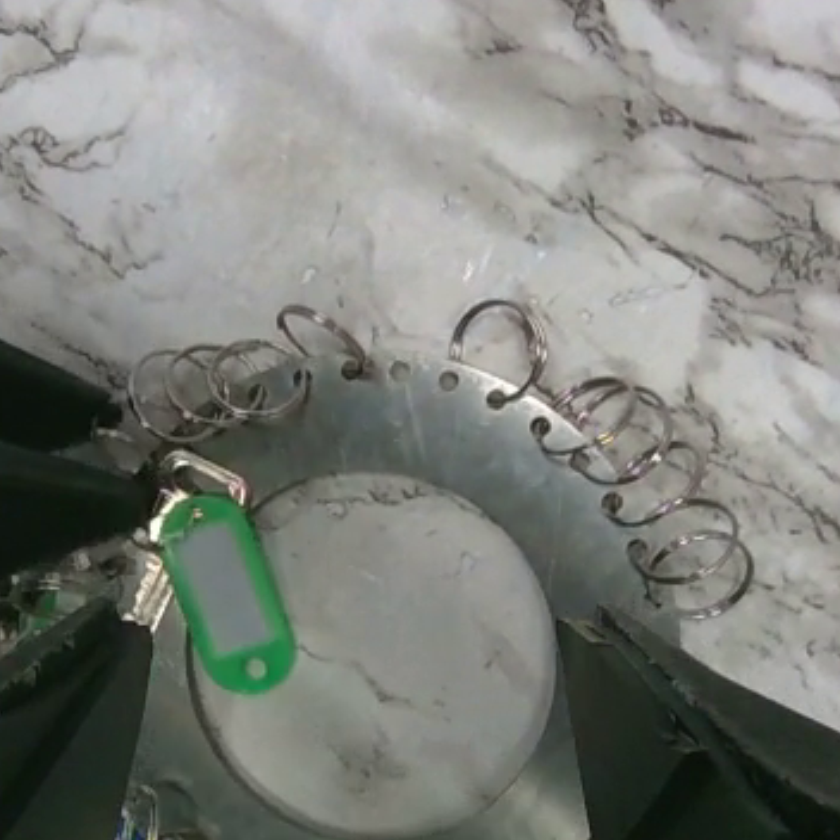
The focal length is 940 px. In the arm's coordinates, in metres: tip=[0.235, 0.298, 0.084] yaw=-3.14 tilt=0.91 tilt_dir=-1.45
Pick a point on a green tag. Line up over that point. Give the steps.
Green tag: at (211, 552)
Where the gripper would land: (415, 598)
Offset right in the picture ≈ -0.046 m
Offset up in the picture ≈ 0.011 m
Picture right, in the arm's axes = (cos(yaw), sin(yaw)) = (cos(-3.14), sin(-3.14)) = (-1.000, -0.002)
Picture up, in the arm's axes = (-sin(yaw), cos(yaw)) = (0.002, -1.000)
Move = offset right × picture right + offset up × picture up = -0.046 × (-1.000, -0.002) + 0.011 × (0.002, -1.000) = (0.046, -0.011) m
Target = tip + move = (0.235, 0.298) + (0.046, -0.011) = (0.281, 0.287) m
Length of the move = √(0.046² + (-0.011)²) = 0.047 m
Lined up before moving (within 0.02 m)? 0.047 ≥ 0.02, so no
